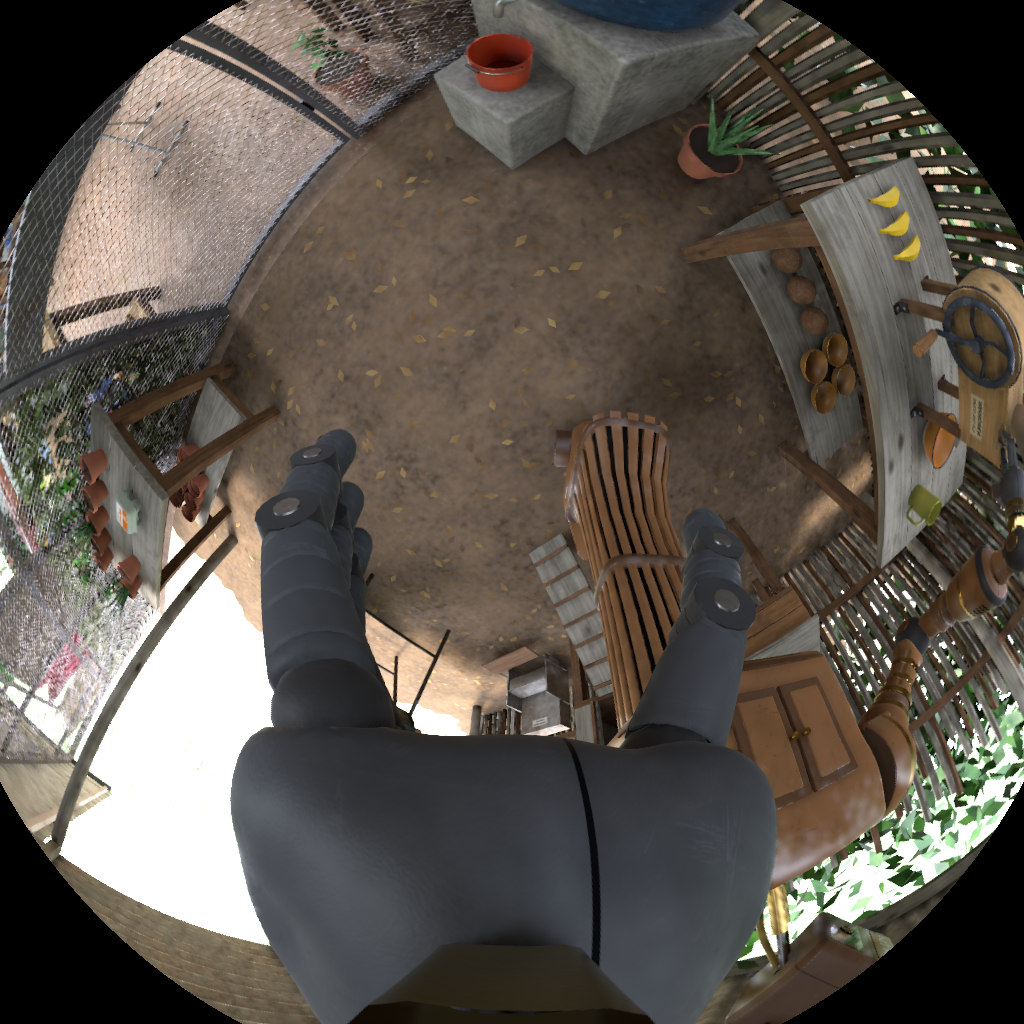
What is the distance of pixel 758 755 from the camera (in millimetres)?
256

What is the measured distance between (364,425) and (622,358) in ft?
3.605

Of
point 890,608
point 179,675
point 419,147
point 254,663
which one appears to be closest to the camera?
point 419,147

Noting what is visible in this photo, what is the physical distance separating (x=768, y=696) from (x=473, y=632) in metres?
1.943

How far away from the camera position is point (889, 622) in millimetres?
1006

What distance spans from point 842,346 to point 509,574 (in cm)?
191.5

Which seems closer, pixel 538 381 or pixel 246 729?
pixel 538 381

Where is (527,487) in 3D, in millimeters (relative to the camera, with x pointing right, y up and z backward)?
(68, 107, -1527)

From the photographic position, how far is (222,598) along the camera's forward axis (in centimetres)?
220.2

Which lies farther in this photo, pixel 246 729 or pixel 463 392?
pixel 246 729

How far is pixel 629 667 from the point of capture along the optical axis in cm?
61.0

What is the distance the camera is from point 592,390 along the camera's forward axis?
50.35 inches

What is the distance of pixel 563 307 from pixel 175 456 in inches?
93.11

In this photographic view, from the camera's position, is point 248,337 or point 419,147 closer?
point 419,147

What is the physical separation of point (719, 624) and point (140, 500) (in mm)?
1424

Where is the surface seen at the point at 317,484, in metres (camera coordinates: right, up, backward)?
(-0.053, 0.007, -0.084)

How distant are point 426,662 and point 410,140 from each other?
2979 millimetres

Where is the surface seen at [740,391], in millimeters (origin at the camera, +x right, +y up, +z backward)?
(983, 518, -1217)

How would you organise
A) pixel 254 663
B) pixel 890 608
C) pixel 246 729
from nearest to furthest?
1. pixel 890 608
2. pixel 254 663
3. pixel 246 729

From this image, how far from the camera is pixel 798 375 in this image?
94.6 centimetres

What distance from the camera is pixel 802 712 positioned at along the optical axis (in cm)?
29.0

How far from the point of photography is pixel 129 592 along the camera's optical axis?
86.1cm

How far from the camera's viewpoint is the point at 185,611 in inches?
96.92
